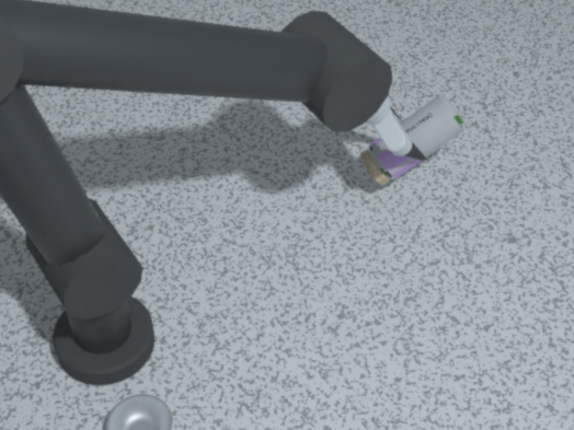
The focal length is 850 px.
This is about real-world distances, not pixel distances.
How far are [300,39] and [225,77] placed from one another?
0.374ft

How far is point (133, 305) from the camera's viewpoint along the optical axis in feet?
3.721

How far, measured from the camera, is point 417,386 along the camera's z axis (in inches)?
43.26

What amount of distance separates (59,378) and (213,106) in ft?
1.838

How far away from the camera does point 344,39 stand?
37.39 inches

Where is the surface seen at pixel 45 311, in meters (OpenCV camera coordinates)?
(-0.332, 0.133, 1.168)

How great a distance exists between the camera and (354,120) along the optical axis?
986 mm

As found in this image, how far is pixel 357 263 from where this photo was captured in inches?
48.55

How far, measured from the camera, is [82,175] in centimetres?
134.3

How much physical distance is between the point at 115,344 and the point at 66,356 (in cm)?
6.5

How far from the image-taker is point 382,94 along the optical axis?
0.986 m

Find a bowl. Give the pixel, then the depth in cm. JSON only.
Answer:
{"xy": [139, 425], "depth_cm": 105.2}

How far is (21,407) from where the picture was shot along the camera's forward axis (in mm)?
1070

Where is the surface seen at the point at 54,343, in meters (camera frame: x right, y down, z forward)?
(-0.300, 0.165, 1.096)

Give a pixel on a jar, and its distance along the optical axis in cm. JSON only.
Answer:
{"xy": [422, 132], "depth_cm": 121.7}

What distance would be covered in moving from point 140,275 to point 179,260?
23.9 centimetres
